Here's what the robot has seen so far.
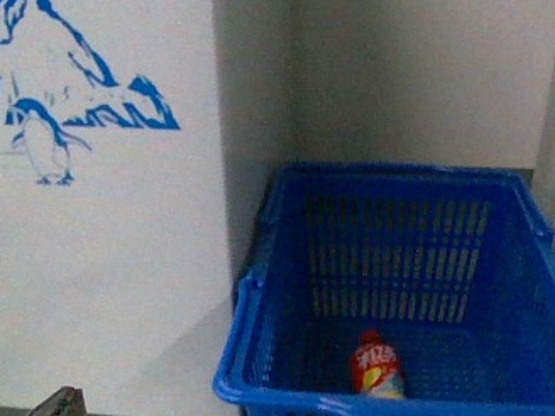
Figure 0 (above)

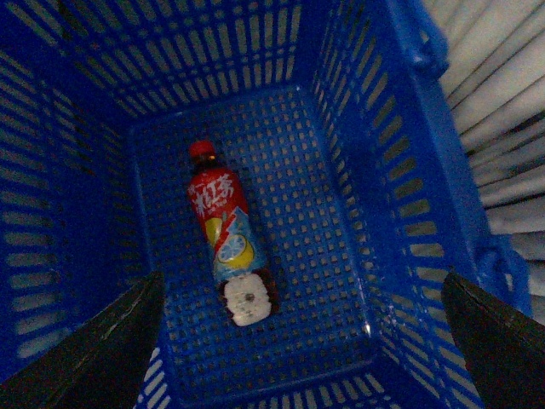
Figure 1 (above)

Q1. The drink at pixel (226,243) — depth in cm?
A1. 37.0

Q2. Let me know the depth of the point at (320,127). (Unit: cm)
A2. 43.4

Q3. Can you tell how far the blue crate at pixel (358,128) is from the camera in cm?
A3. 31.8

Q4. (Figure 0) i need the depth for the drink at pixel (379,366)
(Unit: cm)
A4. 81.8

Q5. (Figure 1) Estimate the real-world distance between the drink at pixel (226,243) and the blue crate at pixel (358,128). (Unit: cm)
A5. 18.1

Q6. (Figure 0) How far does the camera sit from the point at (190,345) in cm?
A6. 71.4

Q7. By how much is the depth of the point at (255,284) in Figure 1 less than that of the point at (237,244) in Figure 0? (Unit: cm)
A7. 31.9

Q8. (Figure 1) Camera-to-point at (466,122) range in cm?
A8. 33.9

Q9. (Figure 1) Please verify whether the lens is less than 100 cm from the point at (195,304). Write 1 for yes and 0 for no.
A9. 1

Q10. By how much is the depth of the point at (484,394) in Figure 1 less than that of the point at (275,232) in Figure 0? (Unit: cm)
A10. 66.8

